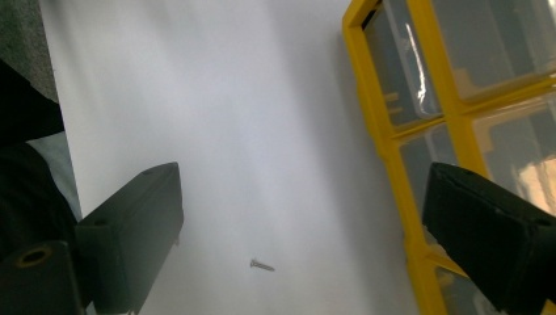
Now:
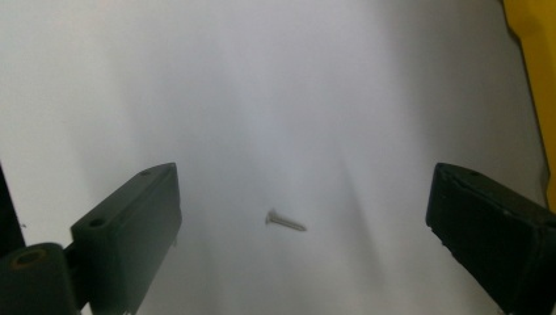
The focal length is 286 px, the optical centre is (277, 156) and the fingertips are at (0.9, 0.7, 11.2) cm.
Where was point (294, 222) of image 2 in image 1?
[267, 265]
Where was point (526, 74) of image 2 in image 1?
[390, 180]
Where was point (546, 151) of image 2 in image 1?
[402, 222]
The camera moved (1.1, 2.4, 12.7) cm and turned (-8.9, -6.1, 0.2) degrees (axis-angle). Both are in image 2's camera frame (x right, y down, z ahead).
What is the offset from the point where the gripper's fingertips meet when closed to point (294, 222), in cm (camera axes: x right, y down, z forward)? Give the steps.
Match in image 1: (267, 265)
Lens distortion: small
Without the rotation = (267, 265) rotated by (8.9, 6.1, -0.2) degrees = (298, 217)
Shift in y = 217 - 222 = -5 px, too small to triangulate
Depth: about 16.7 cm
Right of the camera = (x - centre x) * depth / focal length = (294 - 277) * 16.7 / 286 = 1.0 cm
Down from the camera = (y - centre y) * depth / focal length = (222 - 156) * 16.7 / 286 = 3.9 cm
Offset = (right, down, depth) - fingertips = (1.0, 3.9, 16.7) - (0.9, 0.7, 11.2) = (0.1, 3.2, 5.5) cm
Between the fingers? no
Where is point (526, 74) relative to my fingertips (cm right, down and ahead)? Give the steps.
Match in image 1: (390, 180)
Lens distortion: small
Without the rotation = (390, 180) rotated by (8.9, 6.1, -0.2) degrees = (427, 135)
Shift in x = 427 - 526 = -99 px
Pixels from centre = 427 - 277 = 150 px
Depth = (focal length * move right - pixels from centre * move ahead) / shift = (286 * 1.1 - 150 * 12.7) / (-99) = (314.6 - 1905) / (-99) = -1590.4 / (-99) = 16.1 cm
Right of the camera: about 14.2 cm
Down from the camera: about -4.7 cm
Offset = (right, down, depth) - fingertips = (14.2, -4.7, 16.1) - (0.9, 0.7, 11.2) = (13.3, -5.4, 4.9) cm
Between the fingers? no
